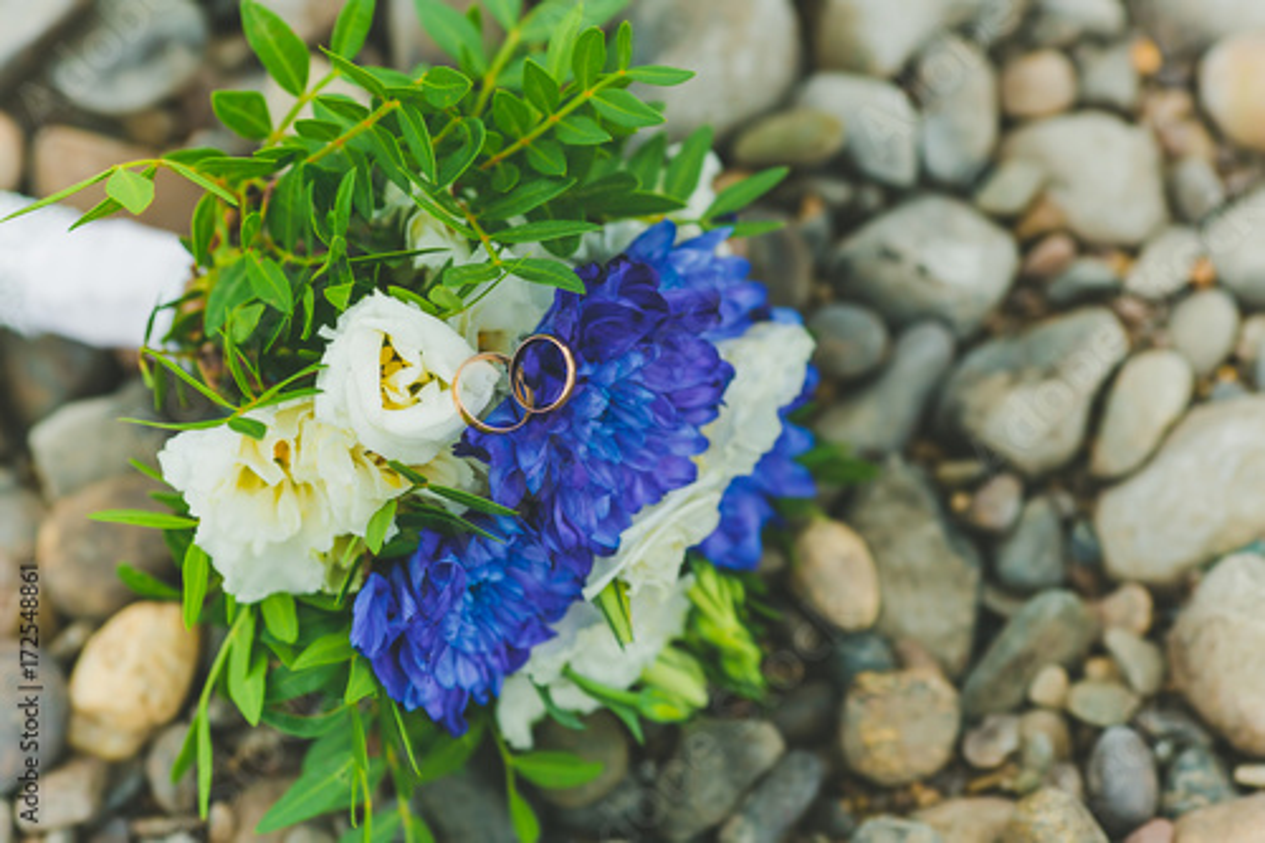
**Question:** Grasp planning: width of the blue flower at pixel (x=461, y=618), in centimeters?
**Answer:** 5.9cm

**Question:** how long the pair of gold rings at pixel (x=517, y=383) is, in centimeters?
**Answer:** 3.3cm

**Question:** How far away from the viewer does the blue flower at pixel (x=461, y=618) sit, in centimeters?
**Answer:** 44.8cm

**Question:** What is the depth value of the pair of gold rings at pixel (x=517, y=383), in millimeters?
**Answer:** 434mm

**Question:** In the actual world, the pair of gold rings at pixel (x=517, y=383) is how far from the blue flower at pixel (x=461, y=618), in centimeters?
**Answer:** 6.8cm

